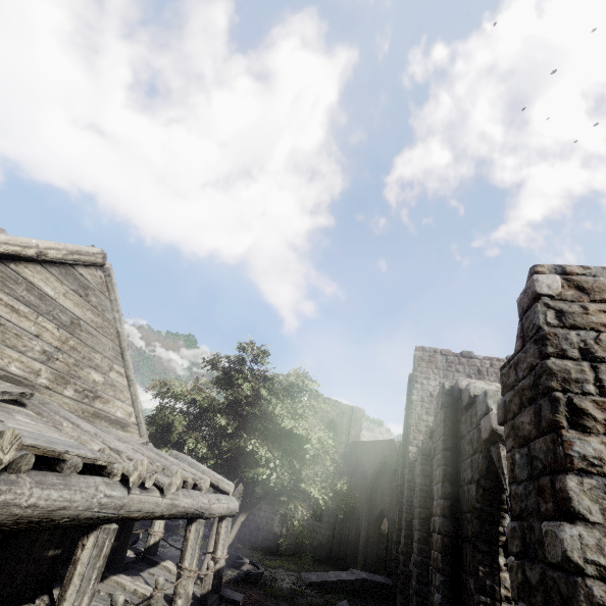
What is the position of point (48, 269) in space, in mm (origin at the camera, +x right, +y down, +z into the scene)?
(-4606, -585, 5858)

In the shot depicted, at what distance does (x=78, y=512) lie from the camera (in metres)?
3.88

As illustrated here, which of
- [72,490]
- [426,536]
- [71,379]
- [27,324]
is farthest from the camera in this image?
[426,536]

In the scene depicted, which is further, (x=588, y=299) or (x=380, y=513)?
(x=380, y=513)

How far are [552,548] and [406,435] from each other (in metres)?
20.3

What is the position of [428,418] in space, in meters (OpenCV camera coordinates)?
(6.60, 6.12, 17.07)

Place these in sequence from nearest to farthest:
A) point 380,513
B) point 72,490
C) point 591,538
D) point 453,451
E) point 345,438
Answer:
1. point 591,538
2. point 72,490
3. point 453,451
4. point 380,513
5. point 345,438

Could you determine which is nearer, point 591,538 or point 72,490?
point 591,538

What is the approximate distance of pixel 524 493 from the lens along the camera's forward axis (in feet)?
10.6

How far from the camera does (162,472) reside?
637 centimetres

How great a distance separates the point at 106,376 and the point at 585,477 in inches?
329

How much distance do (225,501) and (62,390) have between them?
5.62 meters

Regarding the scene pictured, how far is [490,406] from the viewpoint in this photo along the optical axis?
552 centimetres

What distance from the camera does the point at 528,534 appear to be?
3.04 m

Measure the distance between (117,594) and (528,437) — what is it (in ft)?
21.0

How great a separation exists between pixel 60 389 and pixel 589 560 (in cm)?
795

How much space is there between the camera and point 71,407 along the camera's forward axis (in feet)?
21.9

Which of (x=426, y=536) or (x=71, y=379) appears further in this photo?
(x=426, y=536)

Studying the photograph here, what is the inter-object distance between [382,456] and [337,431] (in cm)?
614

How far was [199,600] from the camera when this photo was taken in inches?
322

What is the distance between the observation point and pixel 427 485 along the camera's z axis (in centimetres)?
1106

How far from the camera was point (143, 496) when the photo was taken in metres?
5.42

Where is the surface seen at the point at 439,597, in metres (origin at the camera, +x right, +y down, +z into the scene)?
(2.62, 5.68, 6.18)
